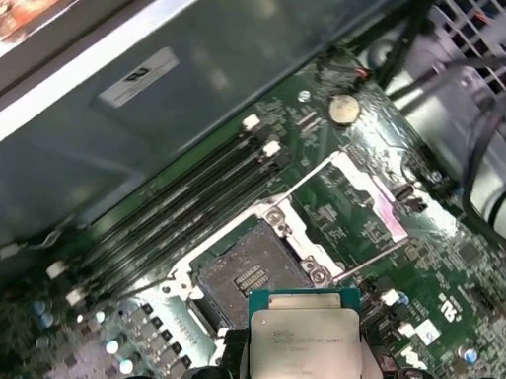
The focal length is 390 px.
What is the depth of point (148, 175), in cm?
24.9
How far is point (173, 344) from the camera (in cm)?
24.3
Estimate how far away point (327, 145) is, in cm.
25.6
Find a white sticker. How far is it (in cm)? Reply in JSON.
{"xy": [164, 61], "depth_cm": 14.6}
